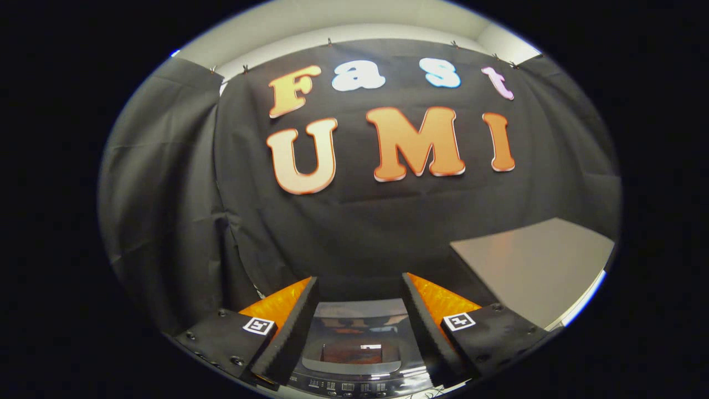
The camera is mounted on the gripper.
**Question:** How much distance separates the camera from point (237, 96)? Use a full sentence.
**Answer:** In this image, the depth of point (237, 96) is roughly 638 mm.

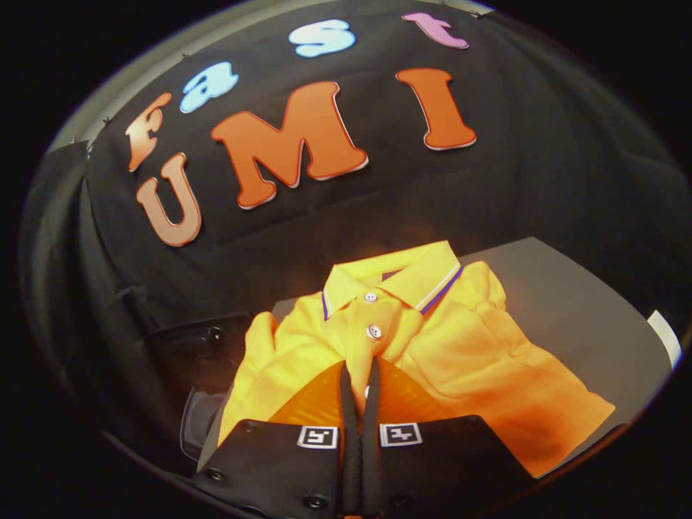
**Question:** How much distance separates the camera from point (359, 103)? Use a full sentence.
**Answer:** In this image, the depth of point (359, 103) is roughly 497 mm.

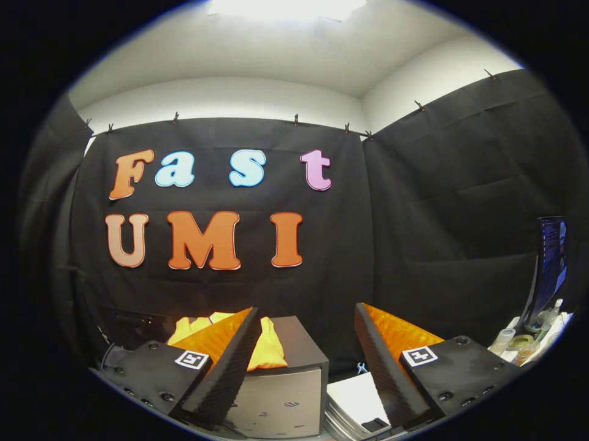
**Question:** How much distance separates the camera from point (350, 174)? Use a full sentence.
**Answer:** In this image, the depth of point (350, 174) is roughly 1245 mm.

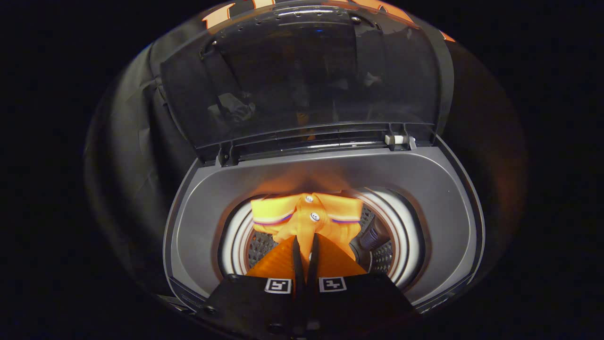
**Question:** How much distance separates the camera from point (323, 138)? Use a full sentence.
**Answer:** In this image, the depth of point (323, 138) is roughly 170 mm.

